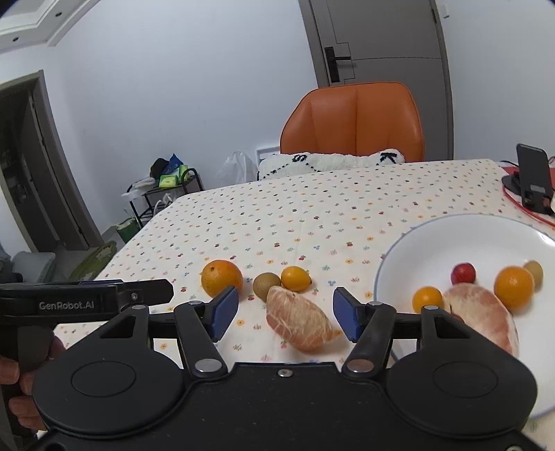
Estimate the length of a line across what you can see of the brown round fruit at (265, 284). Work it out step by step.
Real size ≈ 2.6 cm
Opposite edges: (256, 294), (275, 274)
Size in pixels = sqrt((275 - 256)^2 + (294 - 274)^2) = 28 px
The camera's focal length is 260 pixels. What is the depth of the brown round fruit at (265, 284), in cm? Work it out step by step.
Distance from the camera = focal length * real size / size in pixels = 260 * 2.6 / 28 = 24.1 cm
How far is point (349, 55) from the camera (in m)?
1.300
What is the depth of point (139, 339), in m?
0.063
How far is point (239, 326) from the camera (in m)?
0.221
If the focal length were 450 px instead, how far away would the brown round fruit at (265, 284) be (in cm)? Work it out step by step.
Distance from the camera = focal length * real size / size in pixels = 450 * 2.6 / 28 = 41.8 cm
